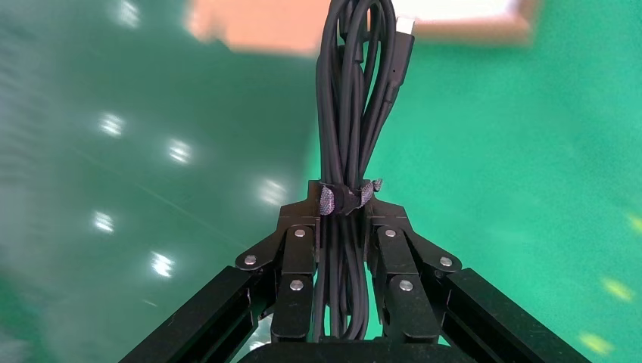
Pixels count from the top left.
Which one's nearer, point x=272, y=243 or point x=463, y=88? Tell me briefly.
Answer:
From the camera's viewpoint, the closer of point x=272, y=243 and point x=463, y=88 is point x=272, y=243.
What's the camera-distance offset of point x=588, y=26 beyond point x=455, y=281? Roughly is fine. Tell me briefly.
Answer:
The extra depth of point x=588, y=26 over point x=455, y=281 is 0.19 meters.
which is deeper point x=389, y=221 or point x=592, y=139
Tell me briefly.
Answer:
Of point x=389, y=221 and point x=592, y=139, the camera is farther from point x=592, y=139.
